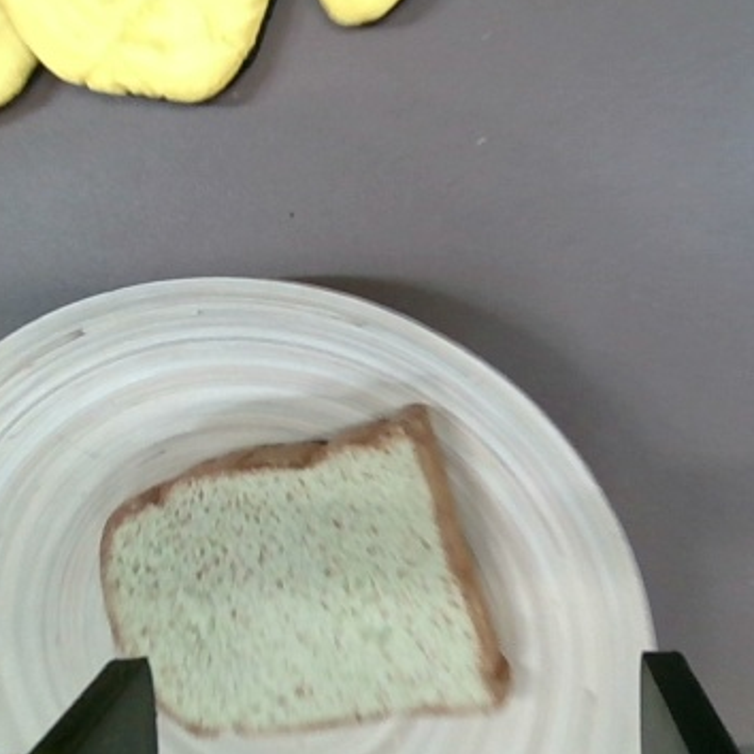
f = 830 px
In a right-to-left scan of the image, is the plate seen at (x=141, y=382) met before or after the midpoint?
after
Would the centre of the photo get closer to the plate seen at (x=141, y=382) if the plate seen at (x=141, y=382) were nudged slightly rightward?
yes
